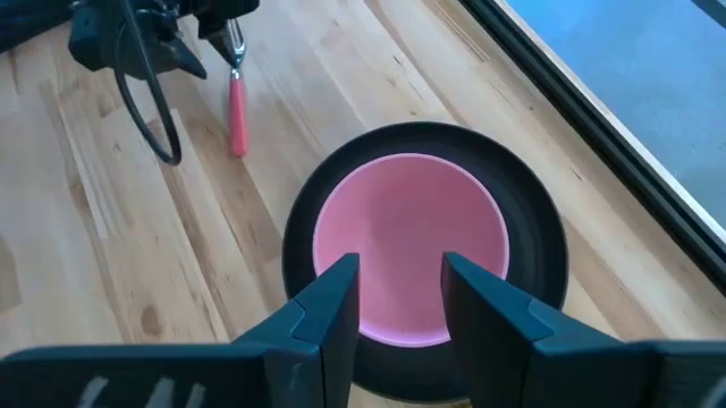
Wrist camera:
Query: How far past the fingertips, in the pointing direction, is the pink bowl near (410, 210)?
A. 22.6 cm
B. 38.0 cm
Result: A
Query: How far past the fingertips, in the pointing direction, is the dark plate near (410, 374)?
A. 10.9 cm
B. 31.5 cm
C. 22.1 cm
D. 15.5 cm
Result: D
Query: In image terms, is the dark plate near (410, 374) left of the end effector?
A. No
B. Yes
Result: A
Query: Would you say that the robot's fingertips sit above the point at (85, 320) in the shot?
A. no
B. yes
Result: B
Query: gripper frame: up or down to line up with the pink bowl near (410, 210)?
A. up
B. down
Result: B
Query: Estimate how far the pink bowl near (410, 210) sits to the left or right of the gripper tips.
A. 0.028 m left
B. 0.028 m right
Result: B
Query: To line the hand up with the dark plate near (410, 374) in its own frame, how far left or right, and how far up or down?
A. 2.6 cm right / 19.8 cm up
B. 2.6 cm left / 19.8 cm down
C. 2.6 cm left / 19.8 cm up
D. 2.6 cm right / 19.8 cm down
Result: D
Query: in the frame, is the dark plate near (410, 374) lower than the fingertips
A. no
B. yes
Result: B
